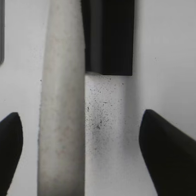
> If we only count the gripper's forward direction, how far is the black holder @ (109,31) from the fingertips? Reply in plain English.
0.115 m ahead.
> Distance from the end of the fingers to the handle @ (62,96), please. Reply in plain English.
Approximately 0.046 m.
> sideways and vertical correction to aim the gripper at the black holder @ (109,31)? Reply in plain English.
You'd go 0.030 m right and 0.033 m up.
